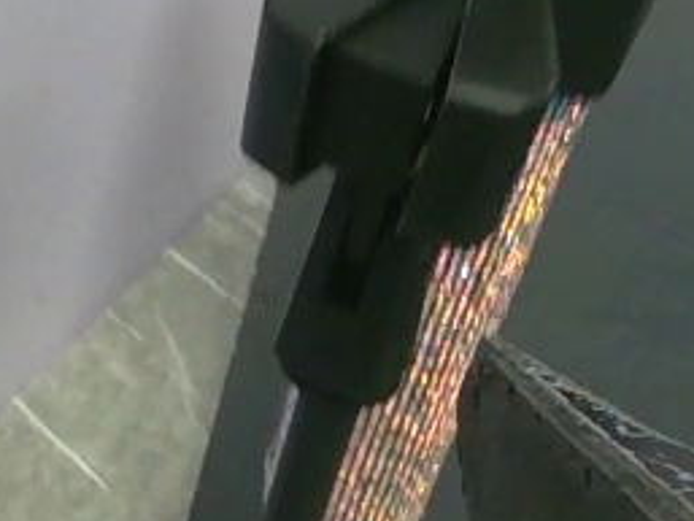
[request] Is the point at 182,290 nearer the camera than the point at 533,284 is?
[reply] no
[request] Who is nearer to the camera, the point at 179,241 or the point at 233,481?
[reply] the point at 233,481
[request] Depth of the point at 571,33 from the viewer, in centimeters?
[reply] 17.6 centimetres
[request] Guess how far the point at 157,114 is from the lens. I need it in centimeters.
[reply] 55.8 centimetres
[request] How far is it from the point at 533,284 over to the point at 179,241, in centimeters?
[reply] 26.6 centimetres
